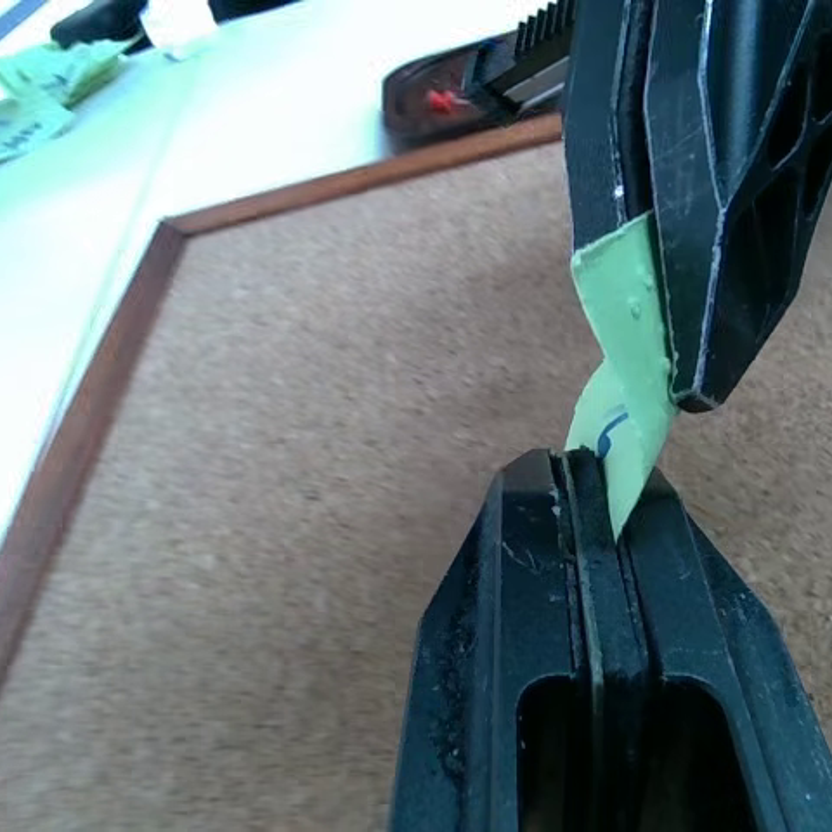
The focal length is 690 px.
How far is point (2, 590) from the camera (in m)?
0.173
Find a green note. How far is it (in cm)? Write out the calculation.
Location: (628, 397)
Edges: (618, 534), (627, 224)
Span in pixels = sqrt((627 - 618)**2 + (534 - 224)**2) = 310 px
Actual span ~ 3.2 cm
Depth = focal length * actual span / span in pixels = 690 * 3.2 / 310 = 7.1 cm
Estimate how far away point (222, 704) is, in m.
0.140
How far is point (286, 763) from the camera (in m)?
0.129
